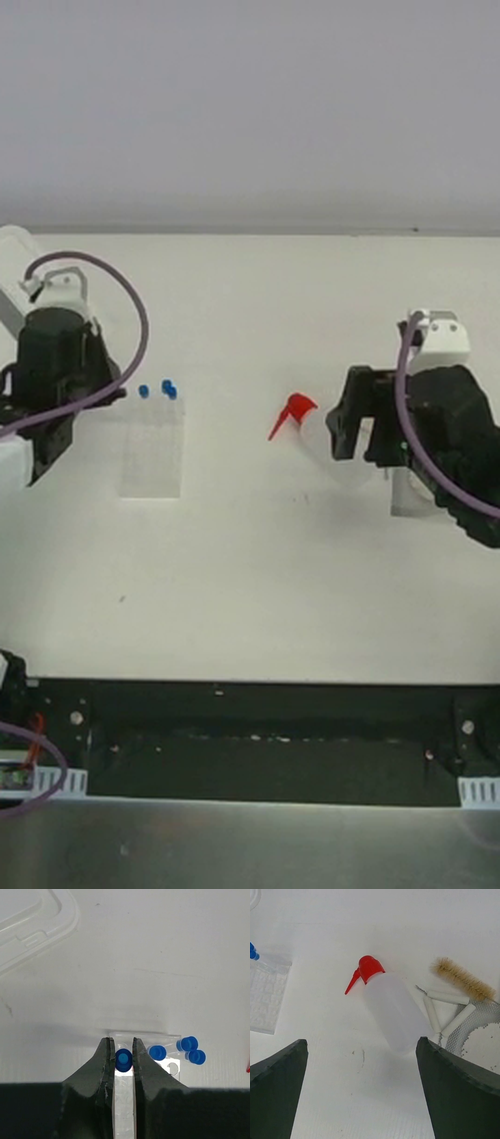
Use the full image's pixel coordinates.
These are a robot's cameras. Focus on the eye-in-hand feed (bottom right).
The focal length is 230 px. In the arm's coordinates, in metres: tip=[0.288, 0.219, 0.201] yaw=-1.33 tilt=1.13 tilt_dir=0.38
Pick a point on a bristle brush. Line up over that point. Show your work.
Bristle brush: at (462, 979)
Where the gripper would land: (400, 1056)
Gap right in the picture ≈ 0.090 m
Gap up in the picture ≈ 0.102 m
Picture right, in the arm's axes = (cos(yaw), sin(yaw)) = (cos(-1.33), sin(-1.33)) = (0.238, -0.971)
Picture up, in the arm's axes = (-sin(yaw), cos(yaw)) = (0.971, 0.238)
Move = gap right × picture right + gap up × picture up = 0.090 × (0.238, -0.971) + 0.102 × (0.971, 0.238) = (0.120, -0.063) m
Goal = tip + move = (0.288, 0.219) + (0.120, -0.063) = (0.408, 0.156) m
Length of the move = √(0.120² + (-0.063)²) = 0.136 m
Already lined up (within 0.02 m)? 0.136 ≥ 0.02, so no
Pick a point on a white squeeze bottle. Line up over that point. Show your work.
White squeeze bottle: at (393, 1007)
Where the gripper would land: (400, 1056)
Gap right in the picture ≈ 0.000 m
Gap up in the picture ≈ 0.060 m
Picture right, in the arm's axes = (cos(yaw), sin(yaw)) = (cos(-1.33), sin(-1.33)) = (0.238, -0.971)
Picture up, in the arm's axes = (-sin(yaw), cos(yaw)) = (0.971, 0.238)
Move = gap right × picture right + gap up × picture up = 0.000 × (0.238, -0.971) + 0.060 × (0.971, 0.238) = (0.058, 0.014) m
Goal = tip + move = (0.288, 0.219) + (0.058, 0.014) = (0.346, 0.233) m
Length of the move = √(0.058² + 0.014²) = 0.060 m
Already lined up (within 0.02 m)? 0.060 ≥ 0.02, so no
